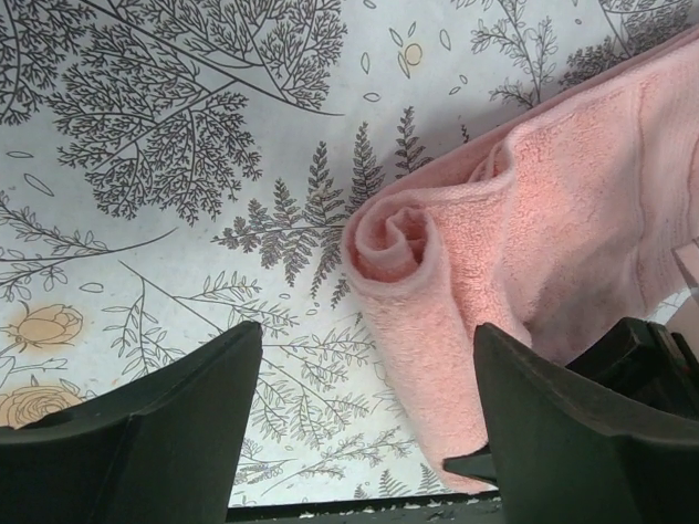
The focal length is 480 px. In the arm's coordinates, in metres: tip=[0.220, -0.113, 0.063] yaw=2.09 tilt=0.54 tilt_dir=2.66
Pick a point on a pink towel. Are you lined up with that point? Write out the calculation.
Pink towel: at (520, 237)
Spot straight below the gripper: (302, 244)
Error right in the image ~ 0.103 m
Error up in the image ~ -0.014 m
Image right, in the arm's axes = (cos(yaw), sin(yaw)) = (cos(2.09), sin(2.09)) = (-0.496, 0.868)
Image up, in the arm's axes = (-sin(yaw), cos(yaw)) = (-0.868, -0.496)
Move = error right * image right + error up * image up = 0.103 * (-0.496, 0.868) + (-0.014) * (-0.868, -0.496) = (-0.039, 0.096) m
Target = tip + move = (0.220, -0.113) + (-0.039, 0.096) = (0.181, -0.017) m
Length of the move = sqrt((-0.039)**2 + 0.096**2) = 0.104 m
Lined up (within 0.02 m)? 0.104 >= 0.02, so no
